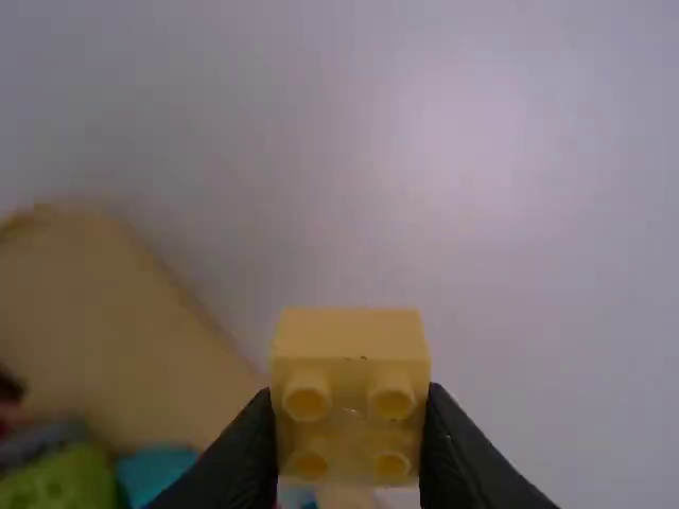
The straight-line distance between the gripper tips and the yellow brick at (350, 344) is 2 cm.
